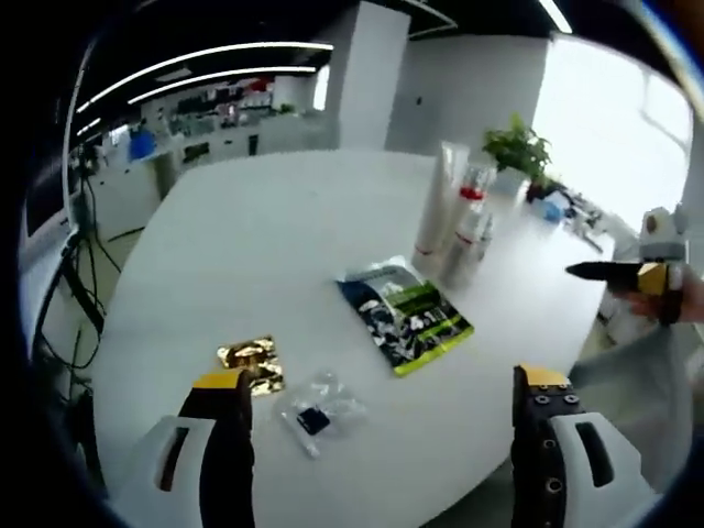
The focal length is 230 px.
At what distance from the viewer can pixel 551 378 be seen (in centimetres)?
7.2

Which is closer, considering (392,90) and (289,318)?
(289,318)

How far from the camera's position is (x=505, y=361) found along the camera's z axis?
0.757 feet

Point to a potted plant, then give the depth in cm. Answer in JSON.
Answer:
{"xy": [517, 149], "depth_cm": 77.3}

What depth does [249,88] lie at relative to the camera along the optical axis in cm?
322.1

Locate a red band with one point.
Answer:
(472, 191)

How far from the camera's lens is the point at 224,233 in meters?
0.351

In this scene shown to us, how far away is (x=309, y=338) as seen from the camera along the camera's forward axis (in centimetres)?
22.7

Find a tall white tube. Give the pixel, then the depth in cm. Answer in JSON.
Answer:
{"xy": [437, 204], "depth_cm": 27.5}

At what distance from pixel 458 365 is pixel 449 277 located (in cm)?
12.7

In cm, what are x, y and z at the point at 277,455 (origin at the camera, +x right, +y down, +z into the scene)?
(-7.7, 14.8, 13.0)

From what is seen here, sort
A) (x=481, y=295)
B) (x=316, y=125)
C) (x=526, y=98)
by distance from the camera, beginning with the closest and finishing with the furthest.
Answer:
1. (x=481, y=295)
2. (x=316, y=125)
3. (x=526, y=98)

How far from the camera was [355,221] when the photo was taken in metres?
0.437

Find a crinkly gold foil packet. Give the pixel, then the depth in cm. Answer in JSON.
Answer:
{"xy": [251, 365], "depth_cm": 18.8}

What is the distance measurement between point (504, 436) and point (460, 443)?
0.050m

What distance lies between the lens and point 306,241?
1.189 ft

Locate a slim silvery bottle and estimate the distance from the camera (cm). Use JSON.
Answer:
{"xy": [460, 255], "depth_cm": 28.5}

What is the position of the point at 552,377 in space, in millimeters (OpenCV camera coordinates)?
(79, 48, 73)

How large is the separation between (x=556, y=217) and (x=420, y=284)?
84.0 cm

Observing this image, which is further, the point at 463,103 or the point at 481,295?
the point at 463,103

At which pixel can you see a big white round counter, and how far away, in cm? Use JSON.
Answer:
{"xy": [275, 253], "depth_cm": 32.8}

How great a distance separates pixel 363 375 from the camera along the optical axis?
20.4cm

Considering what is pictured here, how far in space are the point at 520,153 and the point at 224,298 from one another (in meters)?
1.110
